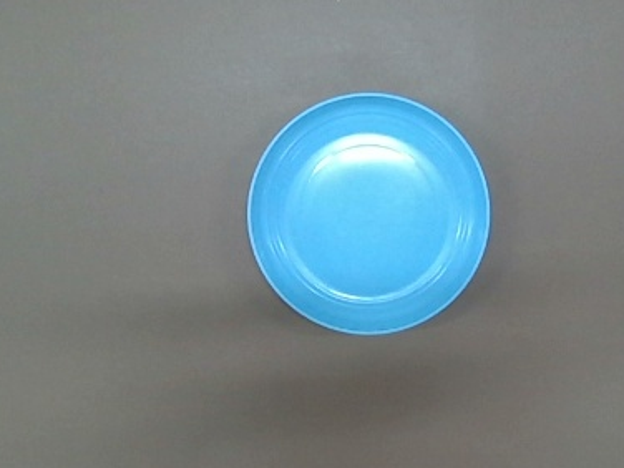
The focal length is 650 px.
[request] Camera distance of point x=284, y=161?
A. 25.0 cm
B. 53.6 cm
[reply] B
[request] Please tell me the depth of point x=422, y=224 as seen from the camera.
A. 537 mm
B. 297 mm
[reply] A
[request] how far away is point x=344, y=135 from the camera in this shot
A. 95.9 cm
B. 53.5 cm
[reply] B
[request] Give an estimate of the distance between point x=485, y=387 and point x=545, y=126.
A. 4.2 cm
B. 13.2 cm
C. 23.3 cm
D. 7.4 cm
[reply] C
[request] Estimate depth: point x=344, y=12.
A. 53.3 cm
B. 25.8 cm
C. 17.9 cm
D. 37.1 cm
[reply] A
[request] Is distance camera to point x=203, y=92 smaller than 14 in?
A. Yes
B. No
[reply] B
